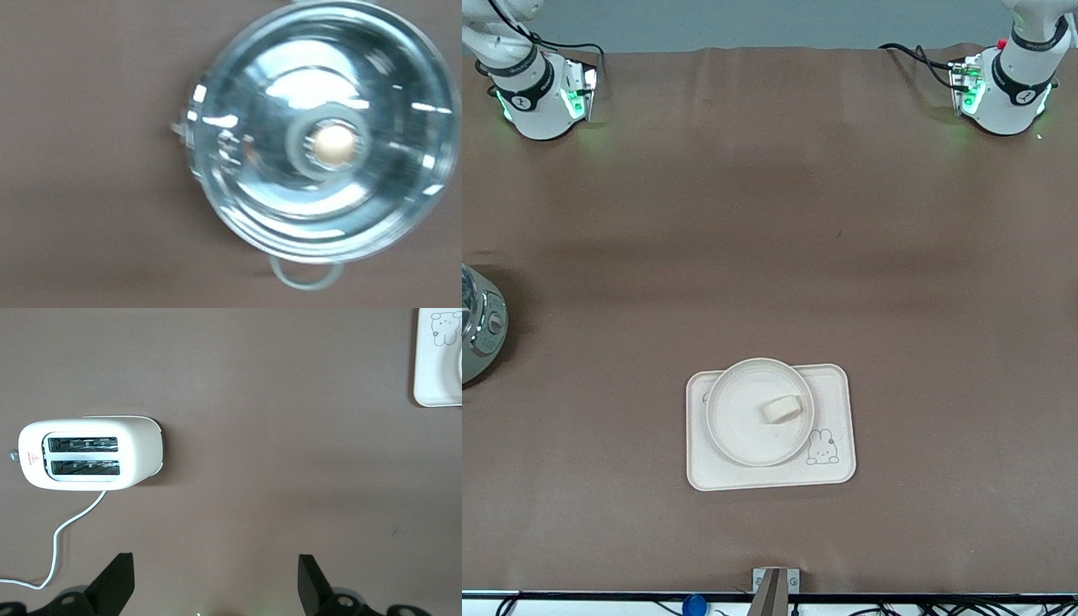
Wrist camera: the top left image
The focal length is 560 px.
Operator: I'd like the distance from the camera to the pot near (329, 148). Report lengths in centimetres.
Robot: approximately 50.6 centimetres
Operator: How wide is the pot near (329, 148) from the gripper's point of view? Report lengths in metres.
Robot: approximately 0.267 metres
